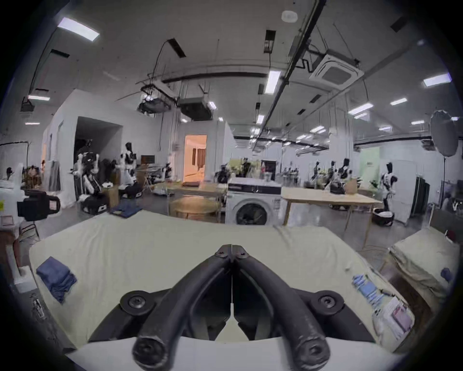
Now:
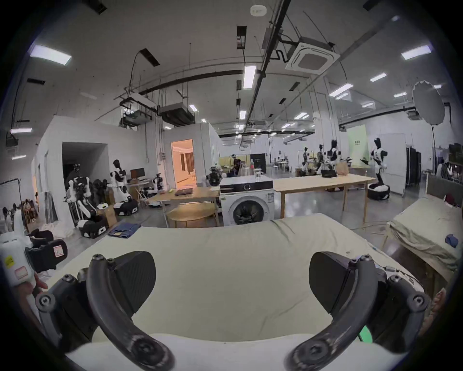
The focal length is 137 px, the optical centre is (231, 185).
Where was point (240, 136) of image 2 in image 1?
[254, 140]
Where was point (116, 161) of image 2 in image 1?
[129, 144]
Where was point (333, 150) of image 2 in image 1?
[345, 168]
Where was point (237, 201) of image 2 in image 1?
[242, 201]
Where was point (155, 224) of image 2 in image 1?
[157, 211]
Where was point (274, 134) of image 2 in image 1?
[288, 144]
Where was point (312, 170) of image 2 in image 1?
[320, 185]
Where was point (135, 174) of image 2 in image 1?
[145, 160]
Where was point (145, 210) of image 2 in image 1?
[149, 197]
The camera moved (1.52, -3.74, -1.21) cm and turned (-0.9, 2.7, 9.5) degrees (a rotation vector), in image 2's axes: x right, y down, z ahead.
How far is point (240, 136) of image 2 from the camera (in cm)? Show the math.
Match in image 1: (254, 140)
Lens distortion: small
With the camera's turn undone = (254, 140) rotated by (0.9, -2.7, -9.5) degrees = (240, 135)
Disparity in y = 135 - 136 = -1 px, too small to triangulate
Depth ≈ 804.3 cm
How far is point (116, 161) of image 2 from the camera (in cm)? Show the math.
Match in image 1: (129, 144)
Lens distortion: too large to triangulate
Depth ≈ 287.1 cm
